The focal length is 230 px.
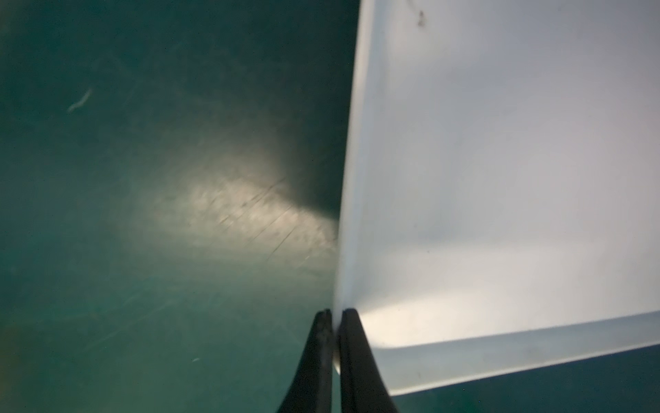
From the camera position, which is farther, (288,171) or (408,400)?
(408,400)

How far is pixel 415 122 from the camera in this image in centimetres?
7.8

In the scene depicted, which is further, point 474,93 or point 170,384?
point 170,384

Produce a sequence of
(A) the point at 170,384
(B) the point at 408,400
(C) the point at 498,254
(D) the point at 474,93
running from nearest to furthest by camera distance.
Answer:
(D) the point at 474,93
(C) the point at 498,254
(A) the point at 170,384
(B) the point at 408,400

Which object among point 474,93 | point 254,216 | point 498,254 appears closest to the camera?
point 474,93

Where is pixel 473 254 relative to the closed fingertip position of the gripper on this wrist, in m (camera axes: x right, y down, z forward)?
(0.055, -0.029, 0.003)

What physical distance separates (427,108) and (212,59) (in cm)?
9.1

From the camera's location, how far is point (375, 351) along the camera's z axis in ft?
0.374

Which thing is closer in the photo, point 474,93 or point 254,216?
point 474,93

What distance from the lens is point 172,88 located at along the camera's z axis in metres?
0.103

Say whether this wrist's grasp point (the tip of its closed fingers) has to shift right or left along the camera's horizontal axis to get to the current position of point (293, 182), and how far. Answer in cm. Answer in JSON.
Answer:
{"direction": "left", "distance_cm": 2.4}

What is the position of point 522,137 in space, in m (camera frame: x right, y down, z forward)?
(0.073, -0.021, 0.087)

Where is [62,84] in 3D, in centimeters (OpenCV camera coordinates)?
(-11.5, -4.5, 10.0)

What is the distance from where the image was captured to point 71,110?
0.103 metres

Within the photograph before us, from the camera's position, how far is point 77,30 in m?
0.094

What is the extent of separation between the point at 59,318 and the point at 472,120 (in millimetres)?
244

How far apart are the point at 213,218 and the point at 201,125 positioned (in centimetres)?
4.5

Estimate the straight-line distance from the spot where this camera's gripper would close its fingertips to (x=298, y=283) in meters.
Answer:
0.054

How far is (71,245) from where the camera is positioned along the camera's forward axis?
0.125 m

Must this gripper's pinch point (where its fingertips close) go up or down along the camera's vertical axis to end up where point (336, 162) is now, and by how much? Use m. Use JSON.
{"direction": "up", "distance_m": 0.068}

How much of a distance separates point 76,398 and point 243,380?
0.397ft

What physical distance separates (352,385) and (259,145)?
96 millimetres

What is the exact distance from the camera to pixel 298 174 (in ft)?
0.390

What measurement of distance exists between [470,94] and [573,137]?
0.050 meters

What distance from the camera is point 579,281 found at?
0.380ft

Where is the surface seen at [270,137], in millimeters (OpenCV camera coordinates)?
(-29, -27, 112)

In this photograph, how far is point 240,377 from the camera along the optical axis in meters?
0.170
